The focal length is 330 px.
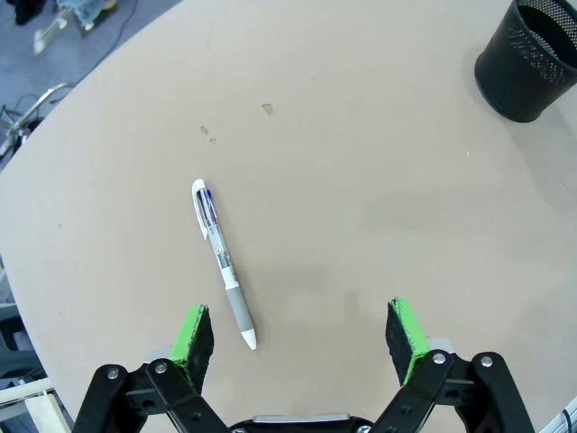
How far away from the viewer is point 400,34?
25.4 cm

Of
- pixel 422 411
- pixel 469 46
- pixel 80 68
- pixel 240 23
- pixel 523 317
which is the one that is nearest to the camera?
pixel 422 411

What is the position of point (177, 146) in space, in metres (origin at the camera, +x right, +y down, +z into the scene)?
(-0.097, -0.065, 0.271)

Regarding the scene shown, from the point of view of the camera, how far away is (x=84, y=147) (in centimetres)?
28.8

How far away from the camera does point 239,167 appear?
0.260m

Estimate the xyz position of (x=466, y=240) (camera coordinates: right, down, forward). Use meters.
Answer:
(0.139, 0.015, 0.229)

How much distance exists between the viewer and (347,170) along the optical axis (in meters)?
0.248

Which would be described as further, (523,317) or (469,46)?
(469,46)

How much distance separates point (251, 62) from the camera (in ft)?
0.887

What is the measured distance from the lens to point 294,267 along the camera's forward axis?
245 millimetres

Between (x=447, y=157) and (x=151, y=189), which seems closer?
(x=447, y=157)

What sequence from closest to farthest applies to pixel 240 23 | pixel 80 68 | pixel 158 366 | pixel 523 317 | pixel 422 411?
pixel 422 411
pixel 158 366
pixel 523 317
pixel 240 23
pixel 80 68

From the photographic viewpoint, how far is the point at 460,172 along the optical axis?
235 mm

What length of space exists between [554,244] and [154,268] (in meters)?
0.349

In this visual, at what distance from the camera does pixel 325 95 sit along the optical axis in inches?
10.12

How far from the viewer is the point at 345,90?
25.5 cm

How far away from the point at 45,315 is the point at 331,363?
0.986ft

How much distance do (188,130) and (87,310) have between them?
19.8 centimetres

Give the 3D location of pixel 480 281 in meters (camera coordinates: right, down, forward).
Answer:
(0.152, 0.048, 0.224)

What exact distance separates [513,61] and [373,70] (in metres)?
0.120

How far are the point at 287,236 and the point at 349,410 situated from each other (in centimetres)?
14.9

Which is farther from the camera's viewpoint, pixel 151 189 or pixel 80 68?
pixel 80 68

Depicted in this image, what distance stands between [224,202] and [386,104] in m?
0.155
